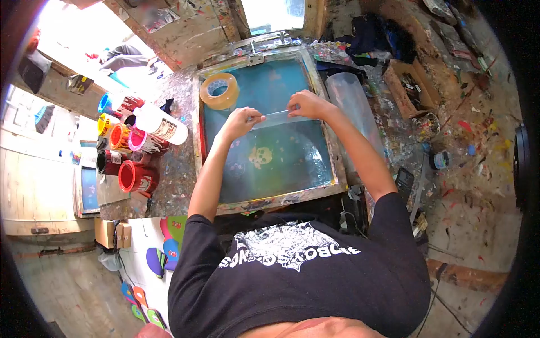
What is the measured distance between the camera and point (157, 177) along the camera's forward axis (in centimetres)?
57.4

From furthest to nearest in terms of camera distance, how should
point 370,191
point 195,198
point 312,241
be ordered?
1. point 195,198
2. point 370,191
3. point 312,241

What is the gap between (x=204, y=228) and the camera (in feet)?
1.113

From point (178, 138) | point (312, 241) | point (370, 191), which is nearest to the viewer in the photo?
point (312, 241)

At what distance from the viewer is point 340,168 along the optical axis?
472 mm

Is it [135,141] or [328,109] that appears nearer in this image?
[328,109]

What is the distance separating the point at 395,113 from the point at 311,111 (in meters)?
0.381

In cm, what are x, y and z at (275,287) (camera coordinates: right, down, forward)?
(1.6, 15.6, 18.6)

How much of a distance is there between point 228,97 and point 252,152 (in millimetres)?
208

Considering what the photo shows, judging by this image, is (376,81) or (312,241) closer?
(312,241)

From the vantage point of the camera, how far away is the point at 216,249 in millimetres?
302

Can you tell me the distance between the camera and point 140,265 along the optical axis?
114.2 centimetres

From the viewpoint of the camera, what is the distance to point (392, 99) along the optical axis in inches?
19.56

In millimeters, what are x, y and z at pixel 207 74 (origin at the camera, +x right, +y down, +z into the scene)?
(-219, -363, 575)

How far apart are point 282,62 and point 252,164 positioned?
1.332ft

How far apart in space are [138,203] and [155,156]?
0.216 metres

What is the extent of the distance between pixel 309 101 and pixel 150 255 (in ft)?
5.351

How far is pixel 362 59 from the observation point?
0.526m

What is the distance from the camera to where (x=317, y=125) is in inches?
20.74

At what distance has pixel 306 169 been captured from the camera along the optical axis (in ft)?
1.704

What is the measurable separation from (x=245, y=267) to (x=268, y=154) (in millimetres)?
362

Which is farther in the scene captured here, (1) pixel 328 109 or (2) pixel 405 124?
(2) pixel 405 124

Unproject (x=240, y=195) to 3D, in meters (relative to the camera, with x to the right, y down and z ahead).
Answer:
(-0.073, 0.088, 0.539)
